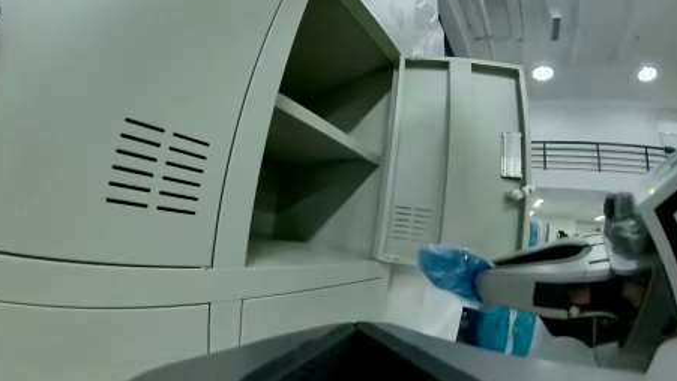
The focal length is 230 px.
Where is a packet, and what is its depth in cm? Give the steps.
Position in the image: (454, 273)
Endpoints: (443, 290), (466, 249)
Size in the image = √((466 − 443)² + (290 − 249)²) = 47 px
Physical size ≈ 3.9 cm
Distance from the camera = focal length × physical size / size in the image = 230 × 3.9 / 47 = 19.1 cm
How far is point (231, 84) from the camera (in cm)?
16.8
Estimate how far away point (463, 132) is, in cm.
37.9
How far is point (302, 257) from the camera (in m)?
0.319
